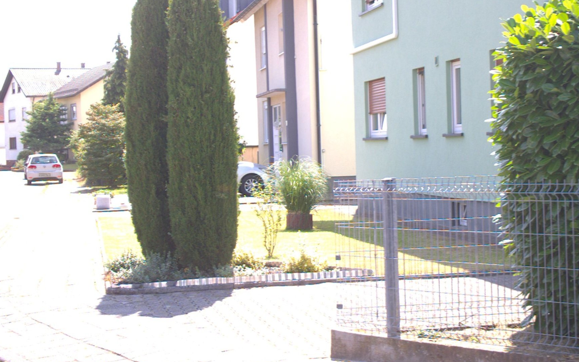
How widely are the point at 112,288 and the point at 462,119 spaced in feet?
28.8

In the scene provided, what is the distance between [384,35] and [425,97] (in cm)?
331

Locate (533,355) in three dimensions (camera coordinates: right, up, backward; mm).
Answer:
(1555, -1105, -7374)

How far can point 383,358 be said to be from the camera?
7897 millimetres

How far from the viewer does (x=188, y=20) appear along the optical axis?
1242cm

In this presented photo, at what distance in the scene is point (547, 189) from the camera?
743 cm

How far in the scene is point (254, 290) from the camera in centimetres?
1217

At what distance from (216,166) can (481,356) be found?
17.9 feet

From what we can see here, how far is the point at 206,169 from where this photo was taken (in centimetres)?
1229

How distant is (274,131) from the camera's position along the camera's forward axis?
1692 inches

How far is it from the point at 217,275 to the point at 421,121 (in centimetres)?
1032

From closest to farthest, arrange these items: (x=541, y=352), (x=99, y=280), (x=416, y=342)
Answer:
(x=541, y=352), (x=416, y=342), (x=99, y=280)

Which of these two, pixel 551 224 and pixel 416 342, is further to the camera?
pixel 416 342

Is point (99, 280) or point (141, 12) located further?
point (99, 280)

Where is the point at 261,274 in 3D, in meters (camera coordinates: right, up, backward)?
(-0.30, -0.99, -12.26)

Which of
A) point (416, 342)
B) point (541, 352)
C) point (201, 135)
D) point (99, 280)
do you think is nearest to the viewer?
point (541, 352)

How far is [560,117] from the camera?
731cm

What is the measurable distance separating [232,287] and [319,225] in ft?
28.0

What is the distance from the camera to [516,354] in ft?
24.4

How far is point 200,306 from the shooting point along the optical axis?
11.2 m

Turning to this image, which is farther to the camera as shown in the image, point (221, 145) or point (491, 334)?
point (221, 145)

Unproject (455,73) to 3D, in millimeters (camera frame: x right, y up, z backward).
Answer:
(2851, 1836, -19872)

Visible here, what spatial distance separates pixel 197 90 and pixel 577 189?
231 inches
